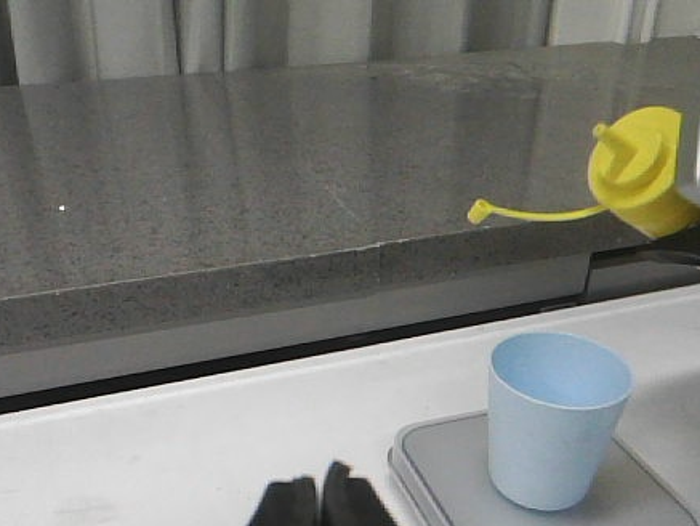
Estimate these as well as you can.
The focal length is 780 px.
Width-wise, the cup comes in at 6.6 cm.
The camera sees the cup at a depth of 46.2 cm.
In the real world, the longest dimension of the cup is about 10.1 cm.
